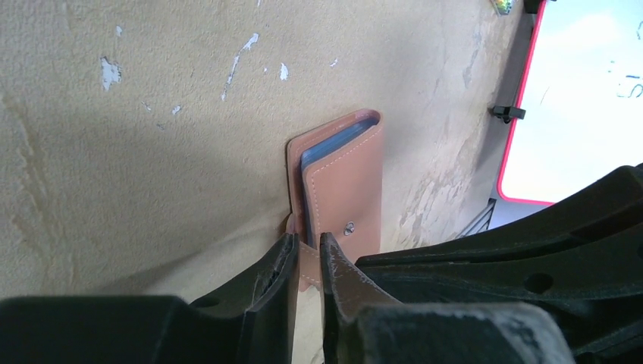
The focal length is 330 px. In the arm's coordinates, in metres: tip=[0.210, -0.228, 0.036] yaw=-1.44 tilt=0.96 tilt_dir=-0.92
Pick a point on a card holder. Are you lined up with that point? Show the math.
Card holder: pixel (334, 155)
Spot straight below the gripper: (264, 219)
Offset right in the picture ≈ 0.034 m
Offset up in the picture ≈ 0.030 m
Picture right, in the arm's axes = (cos(yaw), sin(yaw)) = (cos(-1.44), sin(-1.44)) = (0.130, -0.991)
Picture up, in the arm's axes = (-sin(yaw), cos(yaw)) = (0.991, 0.130)
Move = offset right × picture right + offset up × picture up = 0.034 × (0.130, -0.991) + 0.030 × (0.991, 0.130) = (0.034, -0.030) m
Goal = tip + move = (0.210, -0.228) + (0.034, -0.030) = (0.244, -0.258) m
Length of the move = √(0.034² + (-0.030)²) = 0.045 m
Lined up (within 0.02 m)? 0.045 ≥ 0.02, so no
